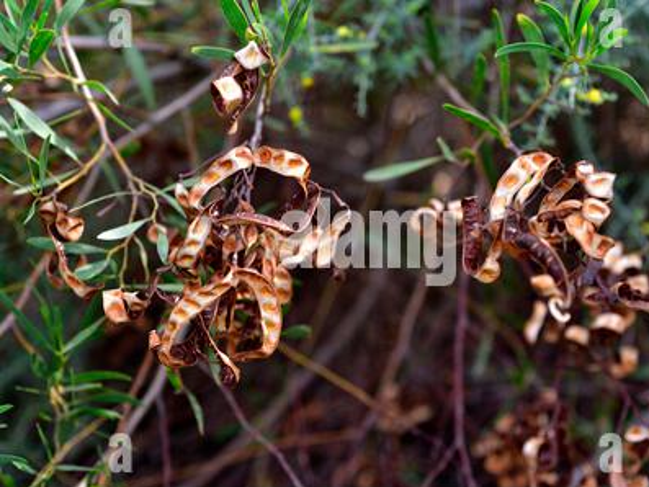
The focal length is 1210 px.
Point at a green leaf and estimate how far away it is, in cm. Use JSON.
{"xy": [502, 66], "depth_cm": 50.2}
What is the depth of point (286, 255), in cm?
45.4
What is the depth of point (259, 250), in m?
0.45
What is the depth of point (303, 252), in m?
0.45
